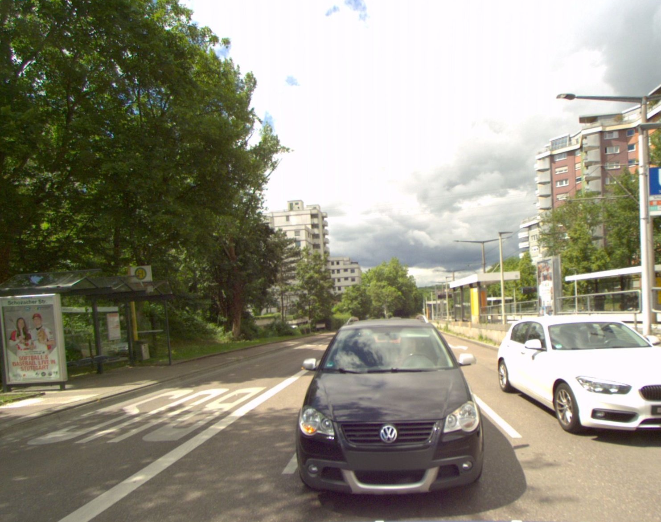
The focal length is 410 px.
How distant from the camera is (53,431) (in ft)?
22.7

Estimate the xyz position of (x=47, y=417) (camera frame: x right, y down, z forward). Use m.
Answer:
(-4.84, 2.75, 7.40)

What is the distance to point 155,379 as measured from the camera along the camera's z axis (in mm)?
11610

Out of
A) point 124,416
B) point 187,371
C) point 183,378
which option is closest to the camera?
point 124,416

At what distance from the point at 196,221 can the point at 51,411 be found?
8.60 m

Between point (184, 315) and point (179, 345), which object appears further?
point (184, 315)

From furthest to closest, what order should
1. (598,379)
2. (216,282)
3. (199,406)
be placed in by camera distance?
(216,282) → (199,406) → (598,379)

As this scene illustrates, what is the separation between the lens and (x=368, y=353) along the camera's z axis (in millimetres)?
5009

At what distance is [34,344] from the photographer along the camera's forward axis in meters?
9.84

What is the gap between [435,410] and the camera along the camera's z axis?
3.17 metres

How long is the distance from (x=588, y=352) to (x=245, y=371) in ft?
33.7

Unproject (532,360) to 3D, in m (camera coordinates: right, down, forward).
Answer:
(3.07, 1.49, 5.64)

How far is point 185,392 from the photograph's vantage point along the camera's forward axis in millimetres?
10004

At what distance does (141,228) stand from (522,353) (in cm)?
1219

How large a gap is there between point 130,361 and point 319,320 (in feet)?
109

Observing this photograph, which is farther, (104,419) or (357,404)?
(104,419)

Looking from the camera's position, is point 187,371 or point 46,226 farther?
point 46,226

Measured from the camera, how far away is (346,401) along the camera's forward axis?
11.5 feet

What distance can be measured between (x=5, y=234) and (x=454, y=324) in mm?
26550

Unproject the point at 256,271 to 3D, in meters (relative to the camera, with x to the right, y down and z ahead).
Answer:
(-4.97, 0.92, 29.76)

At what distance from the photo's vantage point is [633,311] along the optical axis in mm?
22894

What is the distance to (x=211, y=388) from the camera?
411 inches

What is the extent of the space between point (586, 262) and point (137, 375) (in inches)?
2037
